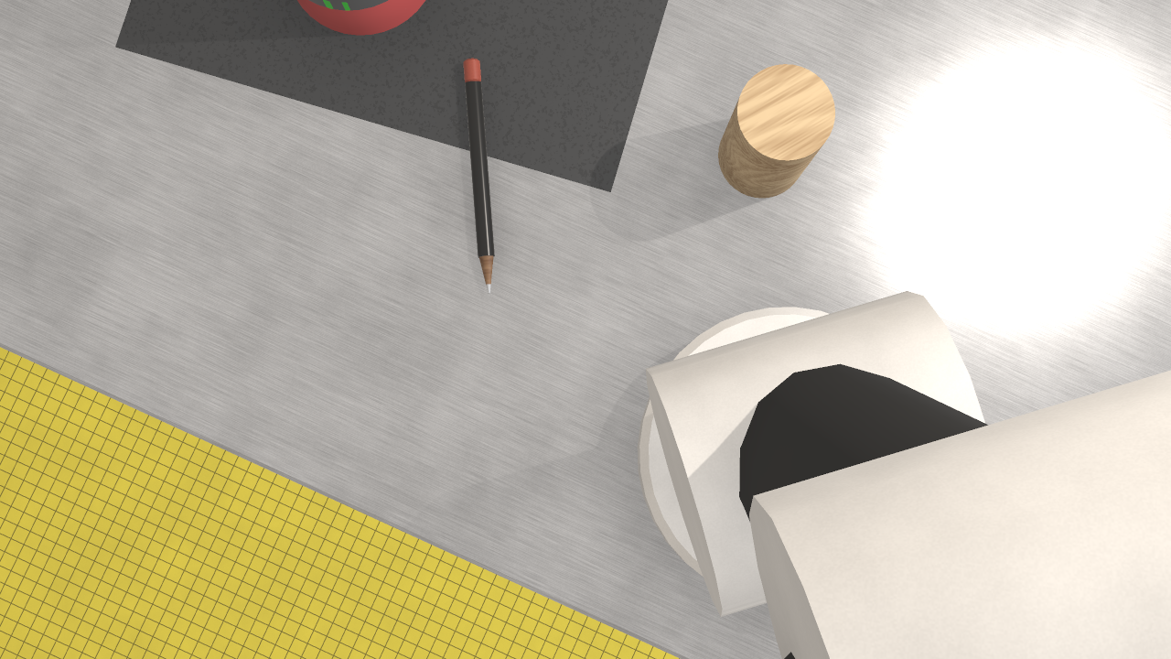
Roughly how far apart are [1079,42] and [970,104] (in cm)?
6.5

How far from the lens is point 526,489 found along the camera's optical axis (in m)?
0.72

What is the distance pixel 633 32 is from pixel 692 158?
0.07 metres

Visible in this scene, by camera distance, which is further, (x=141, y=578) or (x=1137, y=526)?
(x=141, y=578)

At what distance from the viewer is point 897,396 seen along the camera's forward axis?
0.48m

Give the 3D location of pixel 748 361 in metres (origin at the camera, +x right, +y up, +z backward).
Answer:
(0.065, -0.013, -0.585)

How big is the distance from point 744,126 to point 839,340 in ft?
0.38

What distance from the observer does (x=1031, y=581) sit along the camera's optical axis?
1.015ft

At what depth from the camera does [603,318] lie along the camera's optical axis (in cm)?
72.7

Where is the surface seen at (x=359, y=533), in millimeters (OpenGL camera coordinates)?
(-217, -195, -1412)

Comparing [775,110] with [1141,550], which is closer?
[1141,550]

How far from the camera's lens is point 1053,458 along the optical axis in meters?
0.33

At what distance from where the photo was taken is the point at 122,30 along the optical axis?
0.74 m

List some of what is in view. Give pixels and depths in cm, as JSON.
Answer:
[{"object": "cylinder", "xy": [776, 130], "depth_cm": 64.6}]

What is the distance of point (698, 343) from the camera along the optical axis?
69.2 centimetres

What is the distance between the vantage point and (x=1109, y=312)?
0.73 meters

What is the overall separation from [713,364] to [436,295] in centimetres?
18.9

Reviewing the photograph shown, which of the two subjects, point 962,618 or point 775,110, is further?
point 775,110
